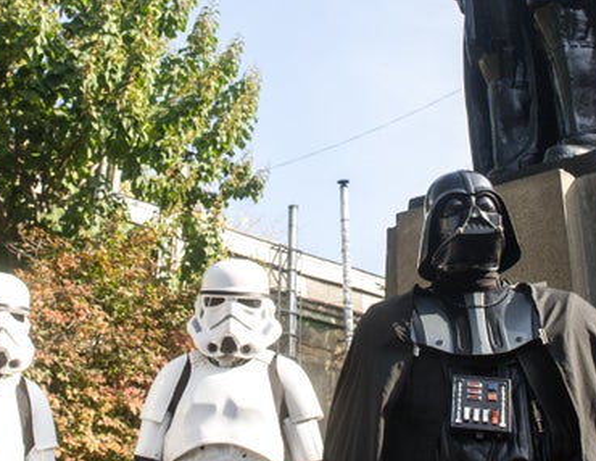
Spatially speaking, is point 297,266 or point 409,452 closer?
point 409,452

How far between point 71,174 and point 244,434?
10.6m

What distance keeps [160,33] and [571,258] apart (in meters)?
12.9

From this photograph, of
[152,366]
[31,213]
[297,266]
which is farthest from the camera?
[297,266]

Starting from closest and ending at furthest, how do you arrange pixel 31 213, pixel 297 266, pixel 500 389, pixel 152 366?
pixel 500 389
pixel 152 366
pixel 31 213
pixel 297 266

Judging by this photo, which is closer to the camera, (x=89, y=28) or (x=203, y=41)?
(x=89, y=28)

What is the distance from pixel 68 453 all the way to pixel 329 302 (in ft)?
41.7

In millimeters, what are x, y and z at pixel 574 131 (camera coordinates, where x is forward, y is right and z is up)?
(4909, 1399, 502)

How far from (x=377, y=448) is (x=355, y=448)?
91 mm

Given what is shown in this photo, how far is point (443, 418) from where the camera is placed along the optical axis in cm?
285

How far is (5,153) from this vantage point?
13988 mm

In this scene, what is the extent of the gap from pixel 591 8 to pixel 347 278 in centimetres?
1560

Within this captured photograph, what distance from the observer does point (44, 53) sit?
13.4 metres

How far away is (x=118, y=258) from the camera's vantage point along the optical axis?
12706 mm

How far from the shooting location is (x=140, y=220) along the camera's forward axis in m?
17.6

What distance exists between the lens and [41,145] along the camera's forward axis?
14.1 meters

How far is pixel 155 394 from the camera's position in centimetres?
460

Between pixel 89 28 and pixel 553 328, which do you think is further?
pixel 89 28

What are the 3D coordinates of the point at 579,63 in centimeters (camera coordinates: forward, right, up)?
(495, 144, 86)

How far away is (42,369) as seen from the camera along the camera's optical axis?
10.8 meters

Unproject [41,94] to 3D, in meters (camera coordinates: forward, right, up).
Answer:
(13.42, -3.57, 1.89)

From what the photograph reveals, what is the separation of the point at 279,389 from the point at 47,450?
3.54 ft

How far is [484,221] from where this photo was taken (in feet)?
10.1
